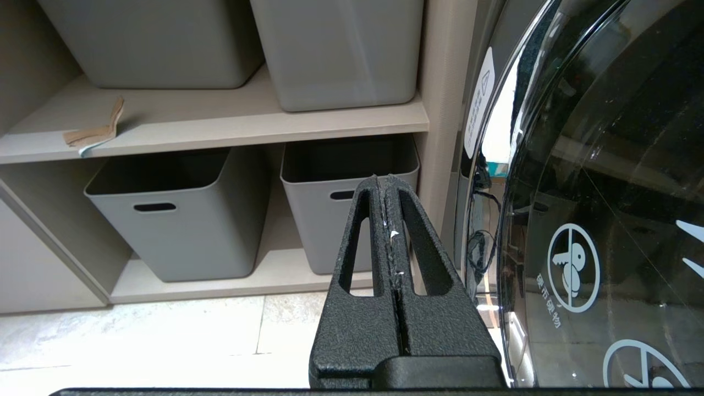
Find how much deeper pixel (308, 172) is than pixel (210, 70) in this image.
a: 9.2 cm b: 29.1 cm c: 16.4 cm
-> c: 16.4 cm
Depth check: is the scrap seen at (93, 132) in front of pixel (72, 212) from the camera's point of view?
a: No b: Yes
-> b: Yes
What is the distance between pixel (488, 98) and pixel (86, 309), measured point to point?
a: 54.5 cm b: 30.2 cm c: 98.2 cm d: 16.8 cm
-> c: 98.2 cm
Work out how far pixel (488, 98) is from the camera's viewpoint.
a: 14.4 cm b: 28.5 cm
-> b: 28.5 cm
At what distance from the camera does pixel (239, 128) appear?
a: 57.1 cm b: 96.8 cm c: 33.7 cm
-> a: 57.1 cm
What's the range from the camera to pixel (300, 259)?
a: 53.8 cm b: 33.6 cm c: 86.3 cm
-> c: 86.3 cm
